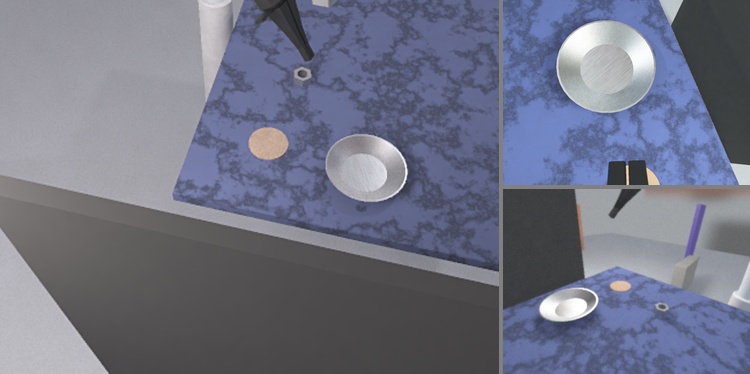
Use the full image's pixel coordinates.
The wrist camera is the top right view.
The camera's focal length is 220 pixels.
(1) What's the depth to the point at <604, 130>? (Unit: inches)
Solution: 14.9 in or so.
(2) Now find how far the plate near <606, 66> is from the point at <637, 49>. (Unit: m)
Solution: That's roughly 0.064 m.
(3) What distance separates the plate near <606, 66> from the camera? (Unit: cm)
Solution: Maybe 40.3 cm.
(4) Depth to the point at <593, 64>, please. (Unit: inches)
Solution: Looks like 15.8 in.
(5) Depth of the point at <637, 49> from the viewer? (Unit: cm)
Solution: Its depth is about 40.6 cm.
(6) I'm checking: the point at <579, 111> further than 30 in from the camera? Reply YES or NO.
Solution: NO.
